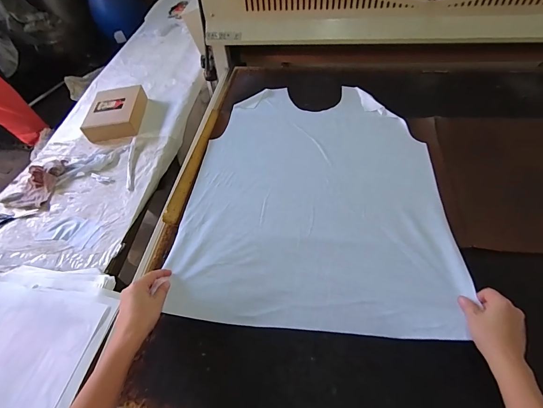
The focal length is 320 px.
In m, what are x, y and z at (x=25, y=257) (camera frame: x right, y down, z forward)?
(-0.746, 0.164, 0.953)

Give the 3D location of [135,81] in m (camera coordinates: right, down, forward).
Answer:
(-0.685, -0.617, 1.596)

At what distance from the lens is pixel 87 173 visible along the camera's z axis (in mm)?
1180

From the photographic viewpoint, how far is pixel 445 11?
94.5cm

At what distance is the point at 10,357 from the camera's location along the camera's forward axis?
66.6 cm

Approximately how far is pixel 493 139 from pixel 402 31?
0.448 metres

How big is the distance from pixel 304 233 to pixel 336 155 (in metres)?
0.249

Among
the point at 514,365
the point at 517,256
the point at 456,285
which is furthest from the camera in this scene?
the point at 517,256

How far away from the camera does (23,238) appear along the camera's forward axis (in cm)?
100.6

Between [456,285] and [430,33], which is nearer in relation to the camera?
[456,285]

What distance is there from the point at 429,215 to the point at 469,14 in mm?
704

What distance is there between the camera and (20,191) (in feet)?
3.825

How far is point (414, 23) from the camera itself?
3.213 ft

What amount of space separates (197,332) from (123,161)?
0.874 metres

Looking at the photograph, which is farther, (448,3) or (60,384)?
(448,3)

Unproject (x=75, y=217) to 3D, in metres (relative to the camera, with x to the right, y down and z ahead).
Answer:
(-0.647, 0.046, 1.040)

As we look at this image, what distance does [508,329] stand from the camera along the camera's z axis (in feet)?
1.404

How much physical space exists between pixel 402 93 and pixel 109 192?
1.029 m

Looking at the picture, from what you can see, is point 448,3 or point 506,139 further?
point 448,3

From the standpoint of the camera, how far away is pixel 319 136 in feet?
2.778

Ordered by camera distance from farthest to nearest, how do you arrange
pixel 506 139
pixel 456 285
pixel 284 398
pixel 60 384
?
pixel 506 139 > pixel 60 384 > pixel 456 285 > pixel 284 398

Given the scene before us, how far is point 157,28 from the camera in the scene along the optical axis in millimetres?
1984

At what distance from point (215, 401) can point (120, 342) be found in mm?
167
